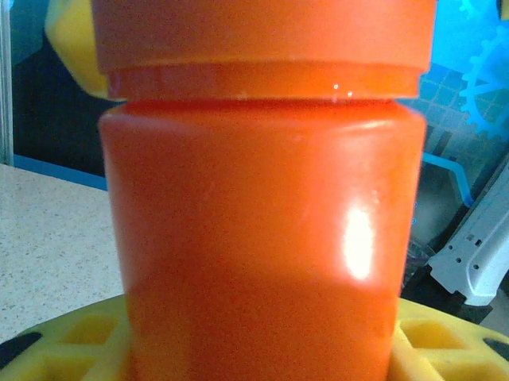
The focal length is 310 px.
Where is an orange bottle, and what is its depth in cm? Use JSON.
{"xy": [262, 152], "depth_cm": 4.3}
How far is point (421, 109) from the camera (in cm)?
60.4
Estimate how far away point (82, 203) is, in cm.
54.9
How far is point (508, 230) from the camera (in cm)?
32.6
